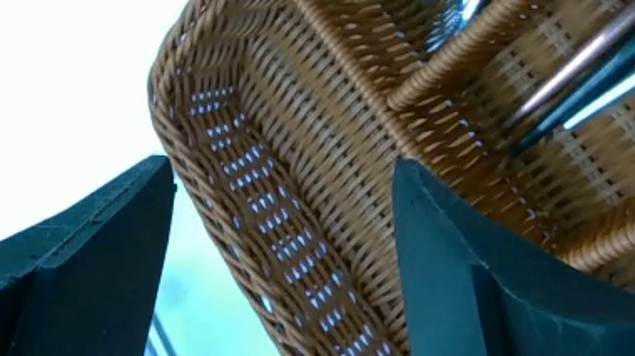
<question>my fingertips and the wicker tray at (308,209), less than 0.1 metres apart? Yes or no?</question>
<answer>No</answer>
